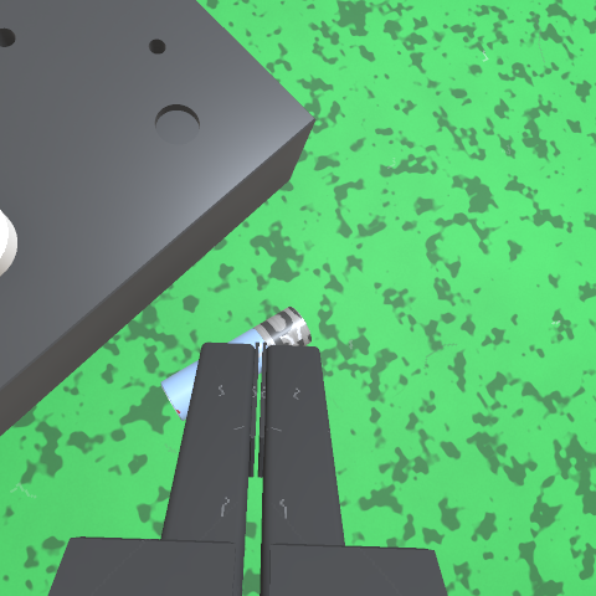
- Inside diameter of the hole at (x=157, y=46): 0.005 metres
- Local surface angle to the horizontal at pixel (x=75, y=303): 0°
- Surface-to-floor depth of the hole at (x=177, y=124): 0.003 metres
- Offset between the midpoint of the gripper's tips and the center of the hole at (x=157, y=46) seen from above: 0.097 metres
